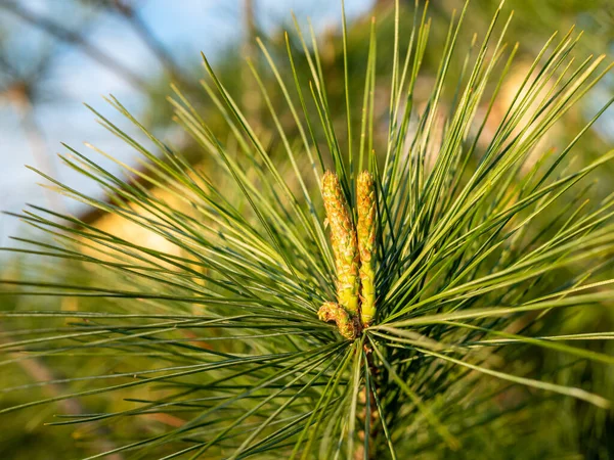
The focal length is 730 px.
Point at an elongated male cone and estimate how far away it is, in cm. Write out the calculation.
Position in the image: (366, 244)
Edge pixels: (366, 171), (366, 324)
Size in pixels = 324 - 171 = 153 px
Actual size ≈ 5.3 cm
Depth = focal length × actual size / size in pixels = 730 × 5.3 / 153 = 25.3 cm
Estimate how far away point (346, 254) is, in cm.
25.3
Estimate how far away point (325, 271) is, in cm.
28.7
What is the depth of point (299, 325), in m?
0.246
